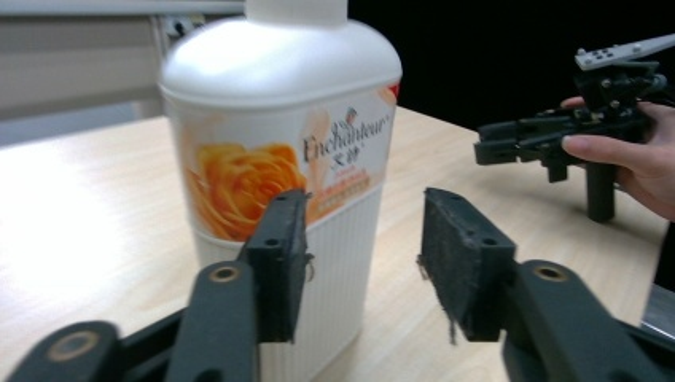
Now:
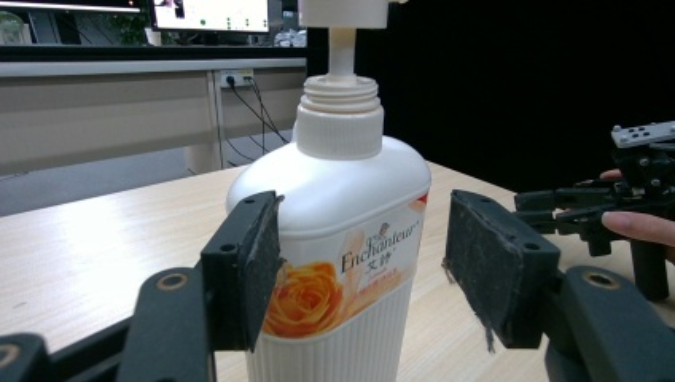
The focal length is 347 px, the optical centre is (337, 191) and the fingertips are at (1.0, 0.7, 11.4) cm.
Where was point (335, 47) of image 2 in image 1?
out of view
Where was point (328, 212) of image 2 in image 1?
[286, 81]
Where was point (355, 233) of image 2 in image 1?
[318, 113]
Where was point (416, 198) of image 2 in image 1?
[386, 85]
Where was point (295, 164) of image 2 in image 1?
[247, 35]
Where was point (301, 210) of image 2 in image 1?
[253, 79]
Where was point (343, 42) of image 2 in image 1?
out of view
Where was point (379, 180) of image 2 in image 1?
[345, 54]
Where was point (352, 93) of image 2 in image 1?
out of view
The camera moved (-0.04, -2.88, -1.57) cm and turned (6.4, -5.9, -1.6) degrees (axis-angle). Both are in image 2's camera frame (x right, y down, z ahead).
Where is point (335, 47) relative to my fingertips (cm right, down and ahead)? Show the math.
In image 1: out of view, so can't triangulate
Depth ≈ 12.5 cm
Right of the camera = (x - centre x) × depth / focal length = (335 - 337) × 12.5 / 347 = -0.1 cm
Down from the camera = (y - centre y) × depth / focal length = (47 - 191) × 12.5 / 347 = -5.2 cm
From the fingertips = (right, down, depth) - fingertips = (-0.1, -5.2, 12.5) - (1.0, 0.7, 11.4) = (-1.1, -5.9, 1.1) cm
Between the fingers? no
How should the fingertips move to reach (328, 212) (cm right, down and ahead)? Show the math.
In image 1: (286, 81)
Lens distortion: small
With the camera's turn undone = (286, 81) rotated by (-6.4, 5.9, 1.6) degrees = (325, 122)
Disparity in y = 122 - 212 = -90 px
Pixels from centre = 122 - 191 = -69 px
Depth = (focal length × move down - pixels from centre × move ahead) / disparity = (347 × (-2.88) - (-69) × (-1.57)) / (-90) = (-999.36 - 108.33) / (-90) = -1107.69 / (-90) = 12.3 cm
Right of the camera = (x - centre x) × depth / focal length = (328 - 337) × 12.3 / 347 = -0.3 cm
Down from the camera = (y - centre y) × depth / focal length = (212 - 191) × 12.3 / 347 = 0.7 cm
From the fingertips = (right, down, depth) - fingertips = (-0.3, 0.7, 12.3) - (1.0, 0.7, 11.4) = (-1.3, 0.0, 0.9) cm
Between the fingers? maybe
